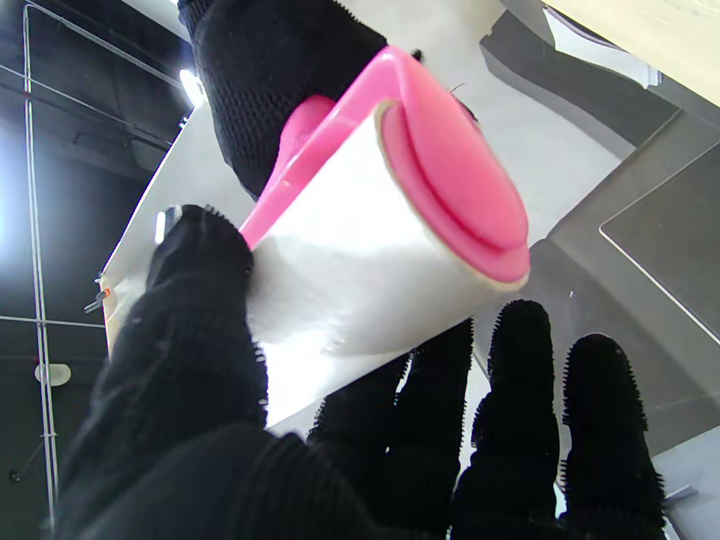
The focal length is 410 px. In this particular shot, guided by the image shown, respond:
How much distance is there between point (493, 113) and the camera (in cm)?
64.3

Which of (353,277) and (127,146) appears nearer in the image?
(353,277)

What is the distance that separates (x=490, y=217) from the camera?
7.7cm

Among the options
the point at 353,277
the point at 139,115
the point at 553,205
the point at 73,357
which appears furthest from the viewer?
the point at 139,115

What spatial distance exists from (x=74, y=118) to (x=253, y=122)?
15.232 feet

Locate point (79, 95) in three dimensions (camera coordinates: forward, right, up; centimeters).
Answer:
(402.7, -261.4, 162.6)

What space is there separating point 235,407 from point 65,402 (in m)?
3.045

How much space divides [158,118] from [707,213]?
17.106 feet

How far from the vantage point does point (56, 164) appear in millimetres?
3420

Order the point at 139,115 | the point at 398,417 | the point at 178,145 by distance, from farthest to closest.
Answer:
the point at 139,115 → the point at 178,145 → the point at 398,417

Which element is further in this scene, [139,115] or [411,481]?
[139,115]

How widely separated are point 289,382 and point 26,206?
3.669m

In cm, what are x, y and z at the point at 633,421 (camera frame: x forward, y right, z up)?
(9.6, 6.8, -3.8)

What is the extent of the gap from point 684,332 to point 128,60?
577.8cm

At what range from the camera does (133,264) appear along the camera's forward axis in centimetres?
118.9

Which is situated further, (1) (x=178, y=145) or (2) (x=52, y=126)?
(2) (x=52, y=126)

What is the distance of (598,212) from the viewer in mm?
484

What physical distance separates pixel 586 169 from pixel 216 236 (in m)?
0.552

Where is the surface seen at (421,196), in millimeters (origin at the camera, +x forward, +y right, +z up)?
(71, 11, 13)

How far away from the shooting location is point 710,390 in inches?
14.64

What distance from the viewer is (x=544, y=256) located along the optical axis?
0.505m

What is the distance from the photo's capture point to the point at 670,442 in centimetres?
37.9

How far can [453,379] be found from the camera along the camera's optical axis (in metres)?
0.121
